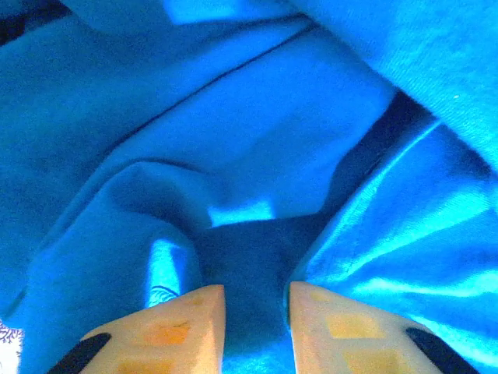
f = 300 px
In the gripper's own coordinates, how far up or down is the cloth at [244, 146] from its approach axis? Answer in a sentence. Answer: Jog 0.043 metres up.
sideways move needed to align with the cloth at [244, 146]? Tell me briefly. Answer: Estimate: 0.004 metres left.
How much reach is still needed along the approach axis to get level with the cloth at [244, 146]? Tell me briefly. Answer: About 0.018 metres, forward only.
